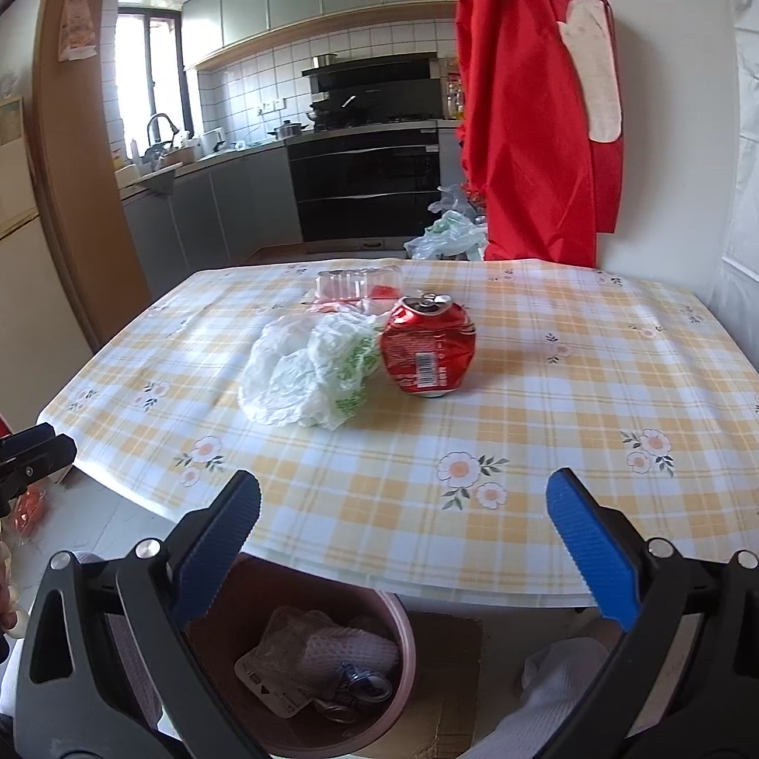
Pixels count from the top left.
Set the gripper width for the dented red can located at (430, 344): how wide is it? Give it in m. About 0.10 m.
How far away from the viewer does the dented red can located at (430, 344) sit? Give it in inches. About 15 in.
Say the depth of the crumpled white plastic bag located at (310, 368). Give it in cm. About 35 cm.
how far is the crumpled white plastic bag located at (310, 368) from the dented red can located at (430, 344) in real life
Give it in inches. About 5 in.
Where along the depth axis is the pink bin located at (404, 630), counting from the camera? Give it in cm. About 29 cm.
